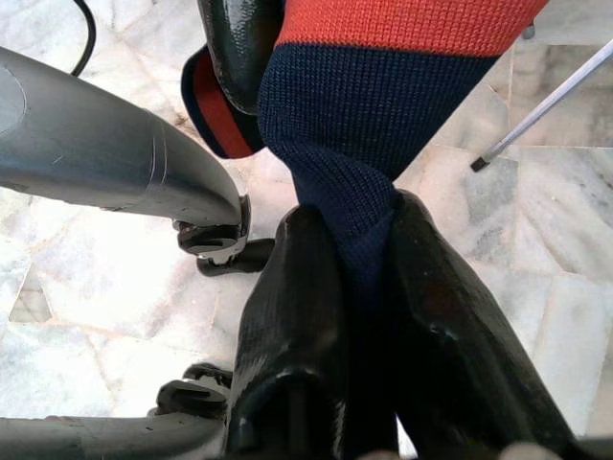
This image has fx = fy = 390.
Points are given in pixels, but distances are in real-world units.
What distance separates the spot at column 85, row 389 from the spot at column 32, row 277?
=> 0.296 m
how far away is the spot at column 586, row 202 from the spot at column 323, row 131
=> 0.988 m
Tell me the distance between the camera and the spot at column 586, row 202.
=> 0.848 m
